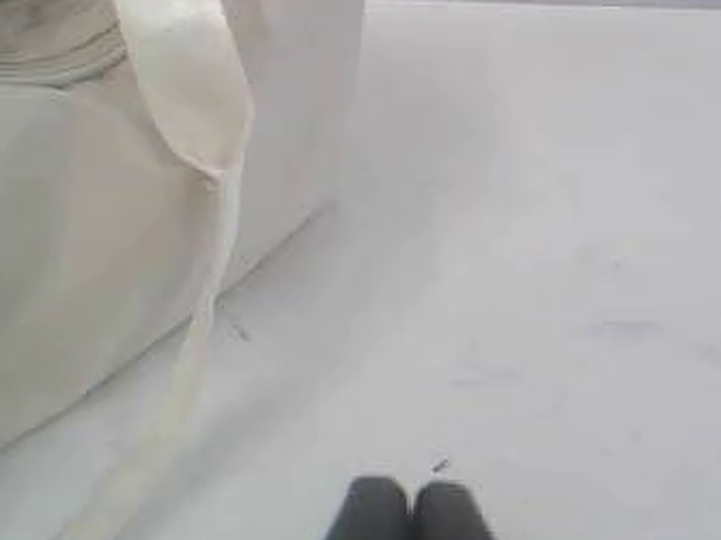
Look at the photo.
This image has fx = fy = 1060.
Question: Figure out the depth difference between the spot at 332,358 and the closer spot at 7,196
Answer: around 9.0 cm

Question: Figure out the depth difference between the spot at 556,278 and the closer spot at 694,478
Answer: around 9.8 cm

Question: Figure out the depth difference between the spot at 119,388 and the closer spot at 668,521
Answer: around 5.8 cm

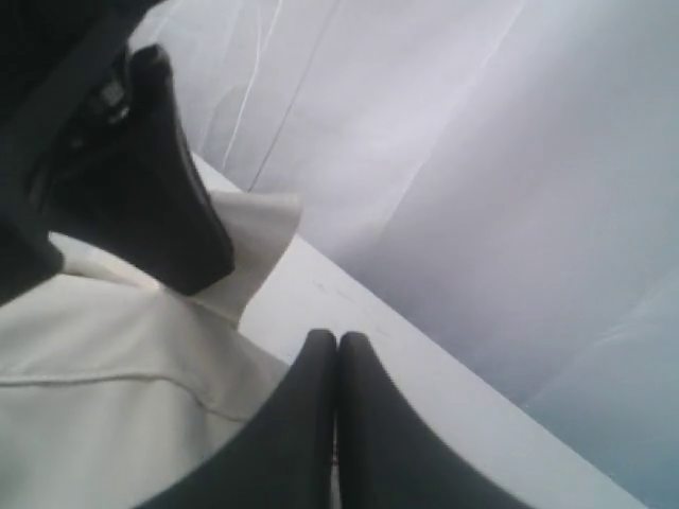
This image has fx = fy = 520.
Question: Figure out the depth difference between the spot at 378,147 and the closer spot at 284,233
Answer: around 36.1 cm

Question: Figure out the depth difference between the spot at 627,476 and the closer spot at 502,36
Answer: around 12.3 cm

